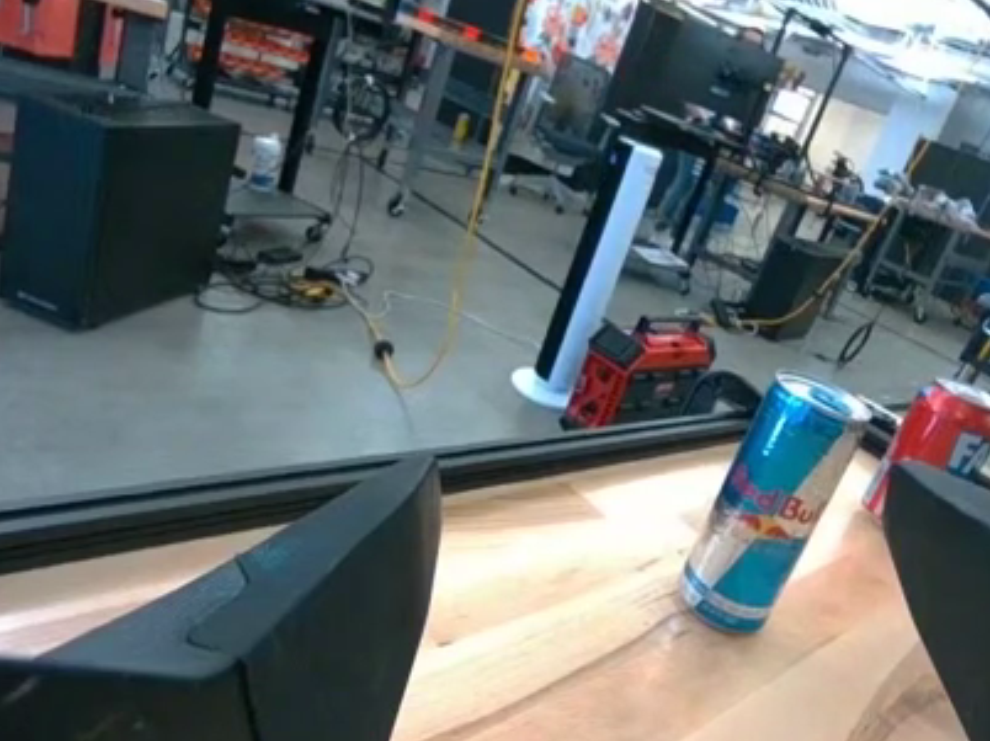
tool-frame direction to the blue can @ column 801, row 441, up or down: down
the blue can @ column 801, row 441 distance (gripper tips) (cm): 28.9
